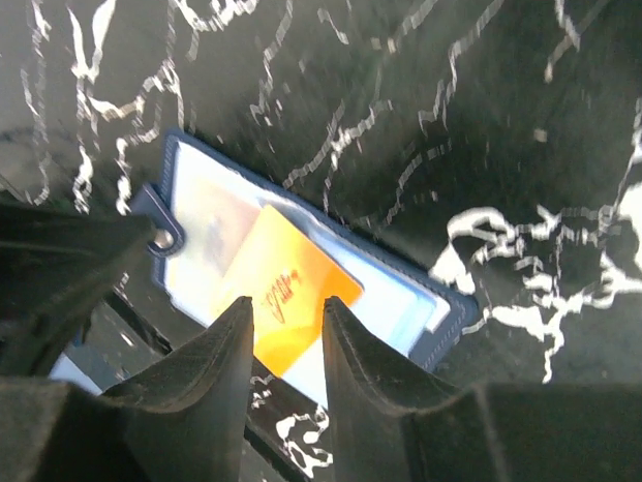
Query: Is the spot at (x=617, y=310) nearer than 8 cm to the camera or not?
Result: No.
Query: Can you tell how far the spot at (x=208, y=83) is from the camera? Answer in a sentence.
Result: Measured from the camera, the spot at (x=208, y=83) is 19.2 cm away.
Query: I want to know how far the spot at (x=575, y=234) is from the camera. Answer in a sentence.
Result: Measured from the camera, the spot at (x=575, y=234) is 14.6 cm away.
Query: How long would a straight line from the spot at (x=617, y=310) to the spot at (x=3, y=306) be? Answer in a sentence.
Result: A straight line from the spot at (x=617, y=310) to the spot at (x=3, y=306) would be 21.3 cm long.
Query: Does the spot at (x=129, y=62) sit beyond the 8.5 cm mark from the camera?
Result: Yes.
